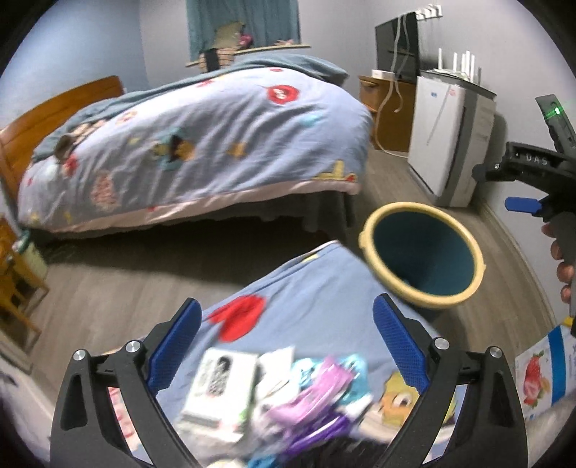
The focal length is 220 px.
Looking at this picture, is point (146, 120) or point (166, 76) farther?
point (166, 76)

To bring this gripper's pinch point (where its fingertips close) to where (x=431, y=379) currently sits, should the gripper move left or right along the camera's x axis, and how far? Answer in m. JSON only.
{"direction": "right", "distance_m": 0.047}

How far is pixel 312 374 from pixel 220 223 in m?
0.722

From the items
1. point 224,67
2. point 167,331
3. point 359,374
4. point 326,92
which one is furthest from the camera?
point 224,67

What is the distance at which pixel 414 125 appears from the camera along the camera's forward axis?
920 mm

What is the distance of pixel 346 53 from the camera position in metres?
2.038

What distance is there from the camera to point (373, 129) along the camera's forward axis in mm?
1292

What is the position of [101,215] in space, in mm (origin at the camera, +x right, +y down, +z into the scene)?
(-689, -83, 599)

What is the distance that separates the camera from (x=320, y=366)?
241 mm

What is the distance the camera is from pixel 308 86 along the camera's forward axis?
46.2 centimetres

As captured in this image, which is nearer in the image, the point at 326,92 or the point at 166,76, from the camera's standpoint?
the point at 326,92

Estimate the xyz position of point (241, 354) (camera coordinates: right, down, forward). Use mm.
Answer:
(-63, 156, 263)

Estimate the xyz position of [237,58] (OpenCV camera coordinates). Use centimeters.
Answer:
(-67.8, -237.6, 216.6)

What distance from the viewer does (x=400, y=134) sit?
48.29 inches

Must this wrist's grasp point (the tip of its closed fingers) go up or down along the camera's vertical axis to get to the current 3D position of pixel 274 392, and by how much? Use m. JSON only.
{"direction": "down", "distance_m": 0.158}

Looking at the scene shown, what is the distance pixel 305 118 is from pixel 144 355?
0.458m

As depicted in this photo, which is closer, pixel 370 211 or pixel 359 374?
pixel 359 374

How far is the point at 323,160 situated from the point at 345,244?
33.4 centimetres

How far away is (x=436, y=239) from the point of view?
0.447 m

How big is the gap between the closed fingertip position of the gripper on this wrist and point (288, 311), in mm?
208

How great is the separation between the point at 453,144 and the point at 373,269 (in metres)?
0.754

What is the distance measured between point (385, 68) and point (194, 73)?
240.4 centimetres

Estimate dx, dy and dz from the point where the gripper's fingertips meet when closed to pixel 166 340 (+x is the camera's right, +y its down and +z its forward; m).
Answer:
(-0.048, 0.006, -0.058)

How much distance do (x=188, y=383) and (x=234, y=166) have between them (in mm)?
449

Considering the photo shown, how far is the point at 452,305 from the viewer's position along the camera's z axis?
0.265m

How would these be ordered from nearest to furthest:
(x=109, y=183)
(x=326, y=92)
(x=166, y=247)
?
(x=326, y=92) < (x=109, y=183) < (x=166, y=247)

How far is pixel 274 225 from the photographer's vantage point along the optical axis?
82.7cm
